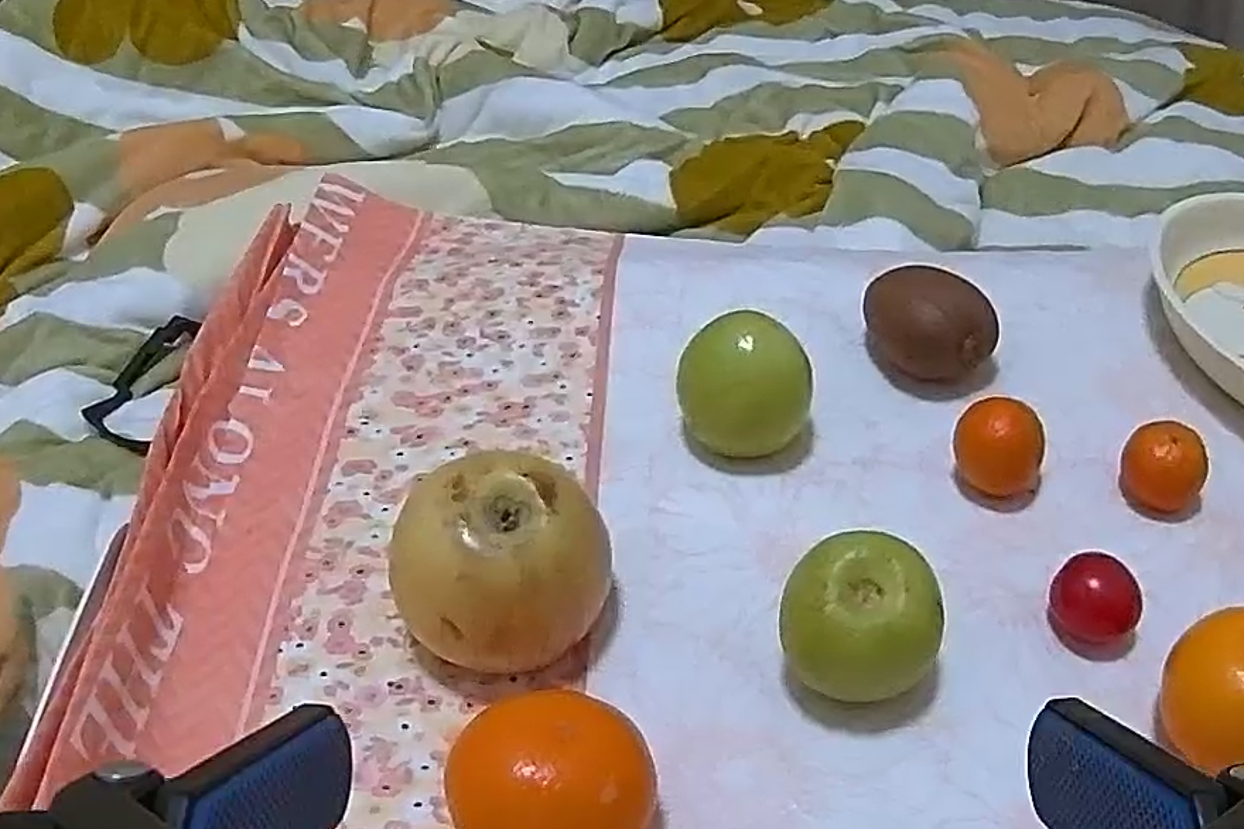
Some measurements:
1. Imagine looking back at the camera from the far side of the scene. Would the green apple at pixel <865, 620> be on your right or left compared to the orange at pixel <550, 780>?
left
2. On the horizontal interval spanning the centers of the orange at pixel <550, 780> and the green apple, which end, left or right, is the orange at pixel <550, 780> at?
left
